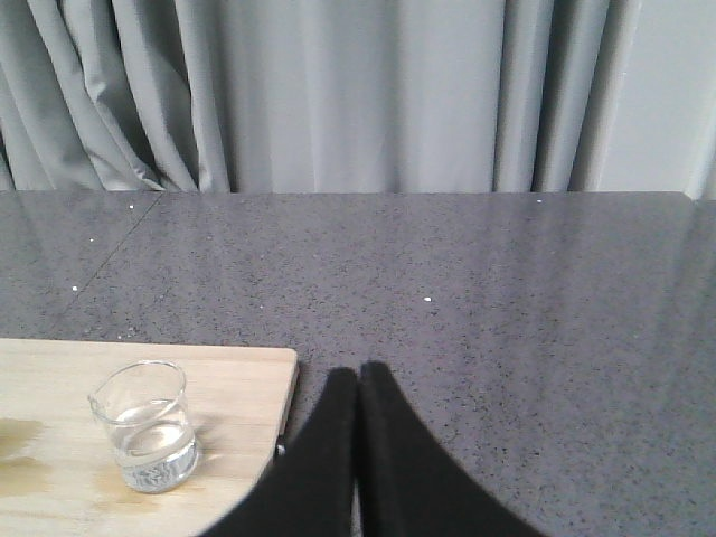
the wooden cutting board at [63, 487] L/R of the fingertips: Left.
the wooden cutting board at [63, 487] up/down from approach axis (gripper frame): Down 16.7 centimeters.
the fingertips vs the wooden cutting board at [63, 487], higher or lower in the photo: Higher.
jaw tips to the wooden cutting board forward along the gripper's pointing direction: 15.8 centimeters.
